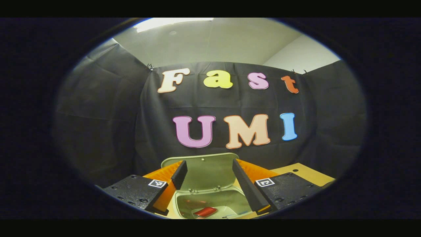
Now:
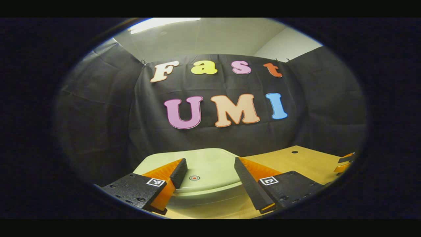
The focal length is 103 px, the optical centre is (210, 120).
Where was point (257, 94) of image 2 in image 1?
[271, 114]
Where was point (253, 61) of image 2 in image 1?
[270, 72]
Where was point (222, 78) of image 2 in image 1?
[237, 93]
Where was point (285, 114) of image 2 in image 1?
[295, 135]
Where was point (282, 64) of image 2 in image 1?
[299, 77]
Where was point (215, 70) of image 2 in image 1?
[231, 84]
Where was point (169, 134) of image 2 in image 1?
[177, 150]
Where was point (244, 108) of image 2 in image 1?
[256, 129]
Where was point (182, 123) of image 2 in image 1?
[192, 142]
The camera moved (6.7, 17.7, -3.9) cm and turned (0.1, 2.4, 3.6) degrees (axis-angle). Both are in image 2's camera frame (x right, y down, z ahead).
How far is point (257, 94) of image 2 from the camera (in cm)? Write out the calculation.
Match in image 1: (271, 114)
Lens distortion: too large to triangulate
Depth ≈ 83.6 cm
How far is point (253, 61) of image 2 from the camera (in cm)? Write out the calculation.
Match in image 1: (270, 72)
Lens distortion: too large to triangulate
Depth ≈ 87.0 cm
